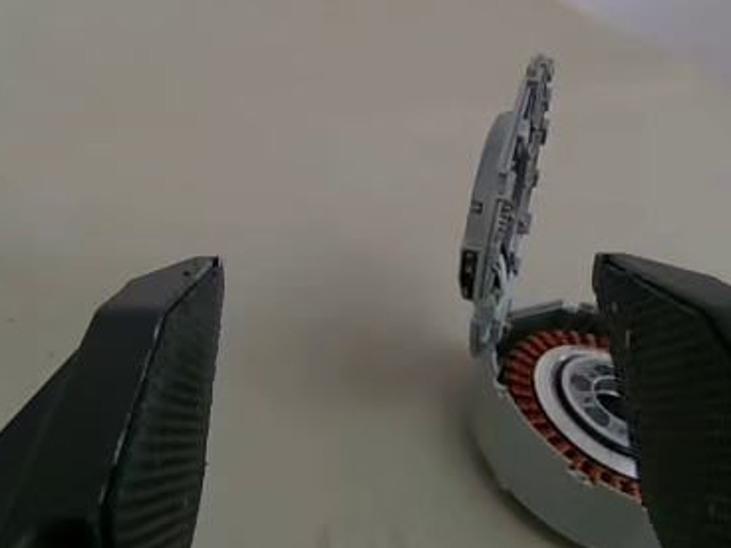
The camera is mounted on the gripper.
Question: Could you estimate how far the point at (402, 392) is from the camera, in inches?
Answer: 10.1 inches

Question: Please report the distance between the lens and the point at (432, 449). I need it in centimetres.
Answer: 24.3 centimetres

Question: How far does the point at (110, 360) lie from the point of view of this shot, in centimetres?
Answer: 7.1 centimetres

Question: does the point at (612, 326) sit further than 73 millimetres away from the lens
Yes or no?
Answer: yes

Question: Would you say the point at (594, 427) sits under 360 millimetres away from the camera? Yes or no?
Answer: yes

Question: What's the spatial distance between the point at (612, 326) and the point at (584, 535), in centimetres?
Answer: 14.0 centimetres

